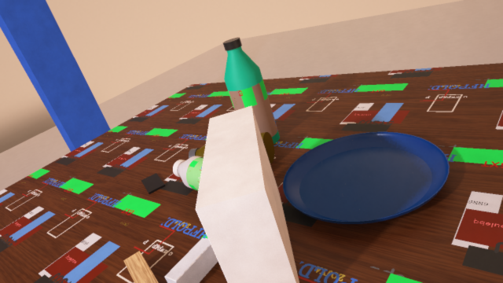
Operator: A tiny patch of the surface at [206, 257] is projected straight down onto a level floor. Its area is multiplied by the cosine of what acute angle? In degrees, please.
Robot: 90 degrees
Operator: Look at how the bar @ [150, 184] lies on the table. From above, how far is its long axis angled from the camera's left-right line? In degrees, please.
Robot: 62 degrees
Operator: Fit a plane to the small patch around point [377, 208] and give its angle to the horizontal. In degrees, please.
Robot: 0 degrees
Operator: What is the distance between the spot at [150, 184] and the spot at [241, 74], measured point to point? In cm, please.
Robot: 26 centimetres
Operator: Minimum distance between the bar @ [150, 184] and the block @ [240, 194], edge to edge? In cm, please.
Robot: 18 centimetres
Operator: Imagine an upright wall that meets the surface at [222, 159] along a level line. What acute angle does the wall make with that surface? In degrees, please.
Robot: 90 degrees
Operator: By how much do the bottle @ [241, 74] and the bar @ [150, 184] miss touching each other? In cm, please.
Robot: 17 centimetres
